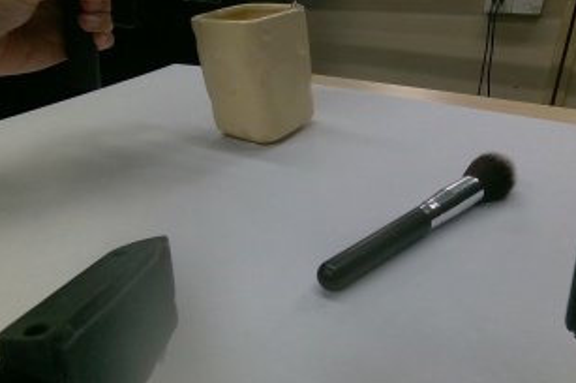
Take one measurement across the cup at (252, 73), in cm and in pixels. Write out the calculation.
True size ~ 9.8 cm
Endpoints: (205, 83), (310, 62)
Size in pixels = sqrt((310 - 205)**2 + (83 - 62)**2) = 107 px
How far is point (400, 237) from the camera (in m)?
0.240
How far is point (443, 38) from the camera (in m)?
1.435
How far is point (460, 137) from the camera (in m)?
0.371
